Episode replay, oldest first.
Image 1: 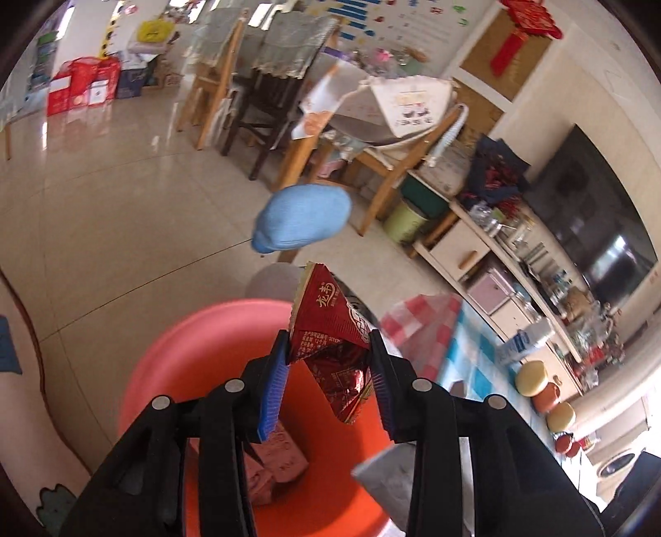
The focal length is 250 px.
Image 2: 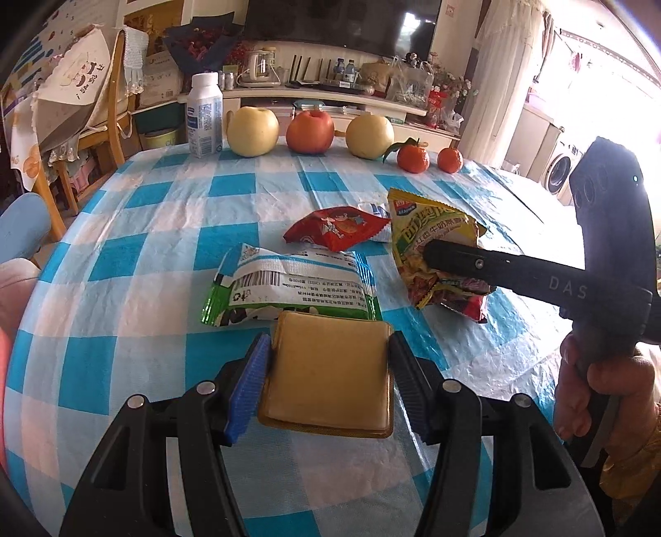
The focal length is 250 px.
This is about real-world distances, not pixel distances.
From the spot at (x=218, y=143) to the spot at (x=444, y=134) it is 5 feet.
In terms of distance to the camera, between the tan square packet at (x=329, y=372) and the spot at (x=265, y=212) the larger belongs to the spot at (x=265, y=212).
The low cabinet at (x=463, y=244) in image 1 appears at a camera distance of 4 feet.
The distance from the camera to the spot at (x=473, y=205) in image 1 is 4 feet.
